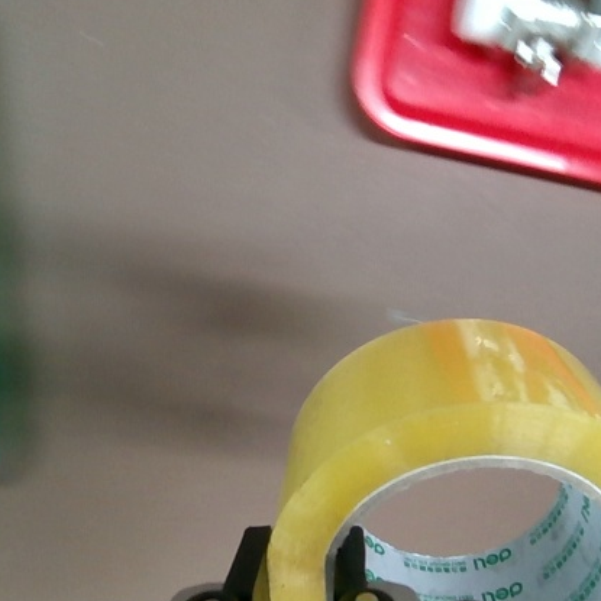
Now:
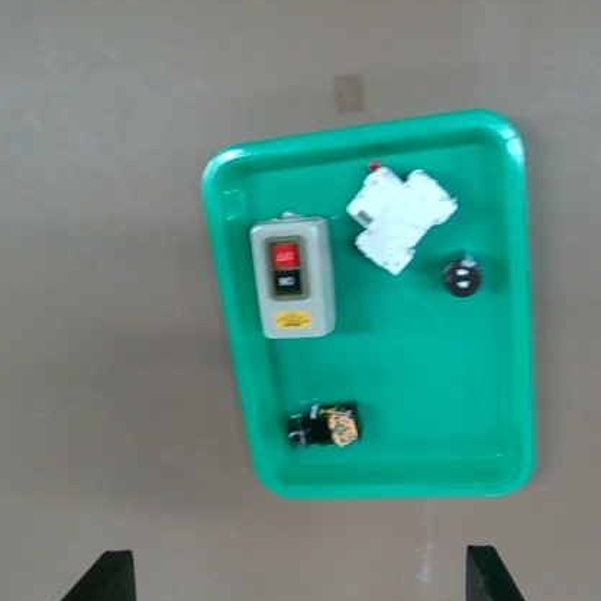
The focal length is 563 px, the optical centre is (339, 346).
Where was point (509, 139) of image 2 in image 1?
out of view
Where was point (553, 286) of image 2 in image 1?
[19, 219]
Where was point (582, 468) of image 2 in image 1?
[75, 460]
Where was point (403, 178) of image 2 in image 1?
out of view
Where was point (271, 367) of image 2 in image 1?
out of view
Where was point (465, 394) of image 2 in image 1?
out of view
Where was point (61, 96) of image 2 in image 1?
out of view
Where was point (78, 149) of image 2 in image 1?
out of view
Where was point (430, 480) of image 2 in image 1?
out of view
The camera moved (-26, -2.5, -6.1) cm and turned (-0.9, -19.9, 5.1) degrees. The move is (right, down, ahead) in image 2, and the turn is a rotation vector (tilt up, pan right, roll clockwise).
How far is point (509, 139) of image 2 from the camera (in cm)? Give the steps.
Same point in image 1: out of view, so can't triangulate
Depth ~ 41.7 cm
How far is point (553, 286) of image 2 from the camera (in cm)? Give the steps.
Same point in image 1: (19, 219)
Lens distortion: small
Corrected for the turn = (19, 219) rotated by (0.9, 19.9, -5.1) degrees = (233, 243)
Parallax in x = 233 - 553 = -320 px
Pixels from centre = 233 - 339 = -106 px
Depth = (focal length * move right - pixels from centre * move ahead) / parallax = (563 * (-26) - (-106) * (-6.1)) / (-320) = (-14638 - 646.6) / (-320) = -15284.6 / (-320) = 47.8 cm
